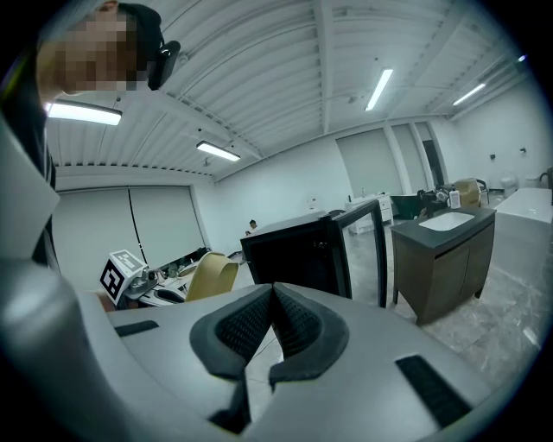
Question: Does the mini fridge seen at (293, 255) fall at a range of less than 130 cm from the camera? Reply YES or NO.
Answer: YES

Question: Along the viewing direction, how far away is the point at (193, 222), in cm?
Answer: I'd estimate 354.1 cm.

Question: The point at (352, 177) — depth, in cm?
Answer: About 322.1 cm.

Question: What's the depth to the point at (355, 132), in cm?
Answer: Roughly 301.2 cm from the viewpoint.

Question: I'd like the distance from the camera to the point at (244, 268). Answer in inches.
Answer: It's about 121.0 in away.

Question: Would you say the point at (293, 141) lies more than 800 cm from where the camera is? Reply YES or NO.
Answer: NO

